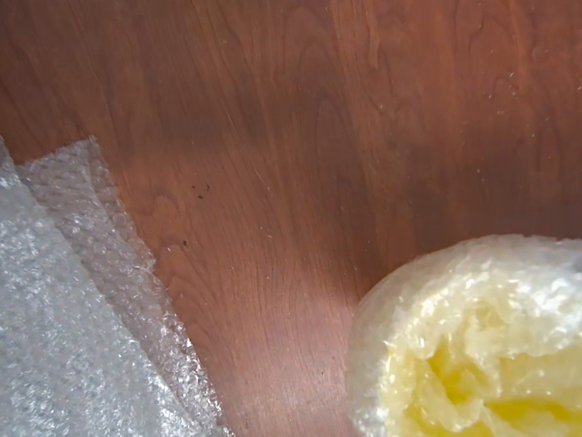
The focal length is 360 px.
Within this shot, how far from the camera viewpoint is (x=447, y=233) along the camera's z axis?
0.934 ft

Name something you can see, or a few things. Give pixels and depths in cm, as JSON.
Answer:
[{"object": "bubble wrap", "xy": [370, 331], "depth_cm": 13.3}]

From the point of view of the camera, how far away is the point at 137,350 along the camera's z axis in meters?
0.258

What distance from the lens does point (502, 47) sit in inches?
11.35

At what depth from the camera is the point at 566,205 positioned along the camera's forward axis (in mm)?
293

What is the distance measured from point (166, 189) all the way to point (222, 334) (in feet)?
0.354

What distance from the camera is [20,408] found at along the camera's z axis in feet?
0.798

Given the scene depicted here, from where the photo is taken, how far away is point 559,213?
0.292m

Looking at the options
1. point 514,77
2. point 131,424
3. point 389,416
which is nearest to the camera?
point 389,416

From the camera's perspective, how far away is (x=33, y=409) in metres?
0.244

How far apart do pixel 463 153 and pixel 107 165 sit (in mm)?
266

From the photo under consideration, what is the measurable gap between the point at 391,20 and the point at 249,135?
134 millimetres

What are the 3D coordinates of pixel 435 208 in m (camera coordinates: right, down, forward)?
(0.117, -0.006, 0.284)

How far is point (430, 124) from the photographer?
0.930 feet

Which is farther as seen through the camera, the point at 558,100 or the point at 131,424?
the point at 558,100

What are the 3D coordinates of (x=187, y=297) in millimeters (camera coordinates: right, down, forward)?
(-75, 56, 269)

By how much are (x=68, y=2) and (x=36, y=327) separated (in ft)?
0.660
